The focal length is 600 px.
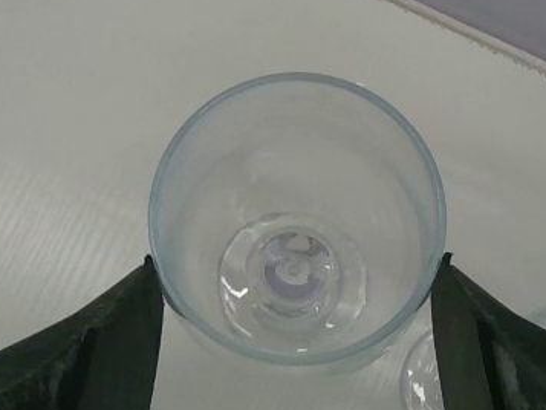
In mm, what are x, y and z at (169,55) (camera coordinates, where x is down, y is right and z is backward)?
(-85, -59, -348)

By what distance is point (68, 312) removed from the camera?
12.53 inches

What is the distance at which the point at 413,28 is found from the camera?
348 millimetres

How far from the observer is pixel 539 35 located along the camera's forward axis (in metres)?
0.33

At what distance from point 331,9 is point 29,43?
6.85 inches

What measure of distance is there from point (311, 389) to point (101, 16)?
0.788ft

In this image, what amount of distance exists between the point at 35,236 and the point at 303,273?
7.93 inches

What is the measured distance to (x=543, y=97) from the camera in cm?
33.6

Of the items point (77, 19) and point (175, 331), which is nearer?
point (175, 331)

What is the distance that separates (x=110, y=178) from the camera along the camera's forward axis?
0.33 meters

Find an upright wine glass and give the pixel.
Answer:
(297,237)

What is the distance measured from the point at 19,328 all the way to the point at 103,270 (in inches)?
1.98

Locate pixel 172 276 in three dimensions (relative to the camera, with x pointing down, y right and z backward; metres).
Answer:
(0.017, -0.024, -0.149)

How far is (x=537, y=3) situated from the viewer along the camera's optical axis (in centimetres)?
30.8

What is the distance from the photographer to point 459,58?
13.50 inches

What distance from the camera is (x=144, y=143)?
13.28 inches

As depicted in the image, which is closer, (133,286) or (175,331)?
(133,286)

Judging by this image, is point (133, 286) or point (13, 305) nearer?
point (133, 286)
